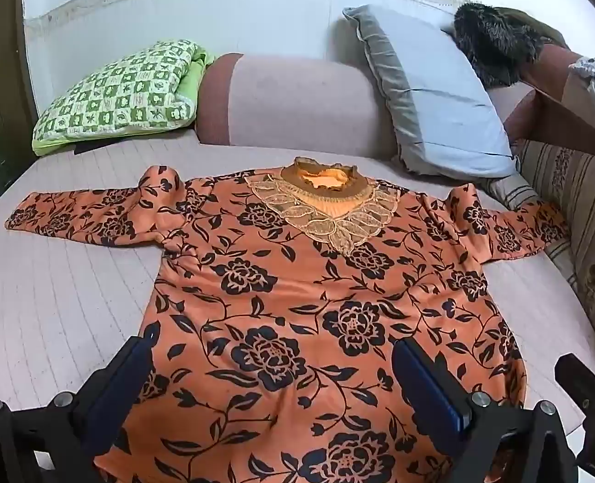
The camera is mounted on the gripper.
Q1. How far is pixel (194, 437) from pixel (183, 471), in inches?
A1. 1.3 inches

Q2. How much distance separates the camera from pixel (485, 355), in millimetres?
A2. 264 millimetres

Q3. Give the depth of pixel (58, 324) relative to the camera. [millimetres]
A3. 238 millimetres

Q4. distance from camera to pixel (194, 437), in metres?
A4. 0.175 metres

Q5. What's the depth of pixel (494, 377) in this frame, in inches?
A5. 9.4 inches

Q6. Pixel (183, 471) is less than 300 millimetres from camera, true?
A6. yep

